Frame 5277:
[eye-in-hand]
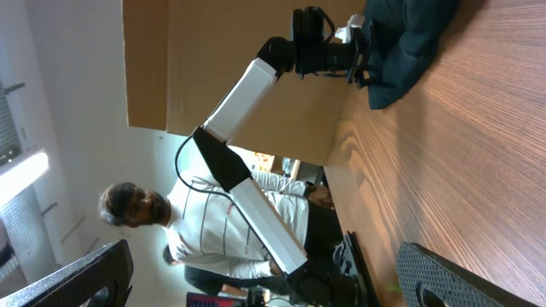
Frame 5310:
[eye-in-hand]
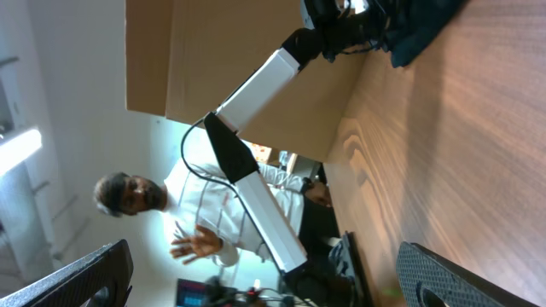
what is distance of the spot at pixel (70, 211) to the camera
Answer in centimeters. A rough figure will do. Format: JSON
{"estimate_cm": 342}

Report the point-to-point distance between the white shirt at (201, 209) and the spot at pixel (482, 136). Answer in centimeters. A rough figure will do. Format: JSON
{"estimate_cm": 110}

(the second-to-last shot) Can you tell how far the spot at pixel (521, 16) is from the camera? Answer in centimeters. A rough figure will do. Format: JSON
{"estimate_cm": 32}

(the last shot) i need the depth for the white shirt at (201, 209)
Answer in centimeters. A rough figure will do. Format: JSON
{"estimate_cm": 125}

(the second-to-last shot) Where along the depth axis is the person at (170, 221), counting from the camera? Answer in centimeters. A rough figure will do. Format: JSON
{"estimate_cm": 126}

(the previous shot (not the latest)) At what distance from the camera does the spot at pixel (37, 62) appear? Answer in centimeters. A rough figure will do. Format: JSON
{"estimate_cm": 253}

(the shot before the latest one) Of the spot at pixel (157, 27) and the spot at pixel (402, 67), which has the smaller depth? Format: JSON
{"estimate": "spot at pixel (402, 67)"}

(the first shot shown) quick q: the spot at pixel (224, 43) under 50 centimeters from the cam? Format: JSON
{"estimate": false}

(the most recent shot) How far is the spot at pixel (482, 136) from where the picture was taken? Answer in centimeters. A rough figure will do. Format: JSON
{"estimate_cm": 36}

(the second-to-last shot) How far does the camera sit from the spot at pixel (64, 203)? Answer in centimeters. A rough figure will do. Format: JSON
{"estimate_cm": 309}

